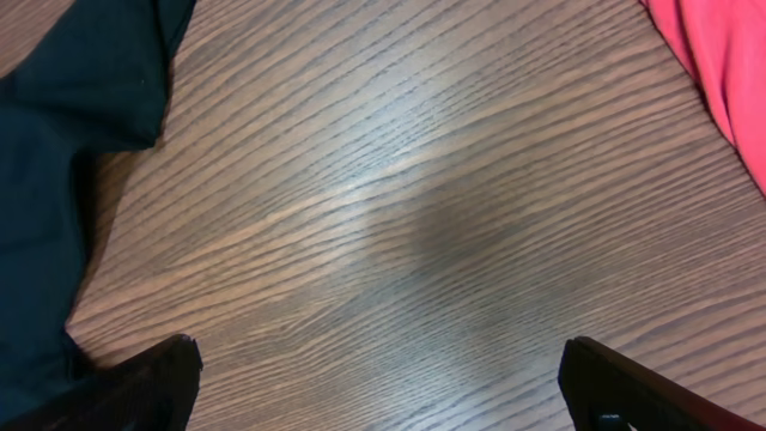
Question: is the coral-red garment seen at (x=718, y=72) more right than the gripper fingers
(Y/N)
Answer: Y

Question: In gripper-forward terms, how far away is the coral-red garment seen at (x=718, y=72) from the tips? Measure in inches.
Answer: That'd be 6 inches.

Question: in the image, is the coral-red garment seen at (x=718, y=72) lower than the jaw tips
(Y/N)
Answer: N.

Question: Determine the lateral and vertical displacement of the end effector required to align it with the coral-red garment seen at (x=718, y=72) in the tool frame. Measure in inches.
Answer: Shift 7 inches right and 2 inches up.

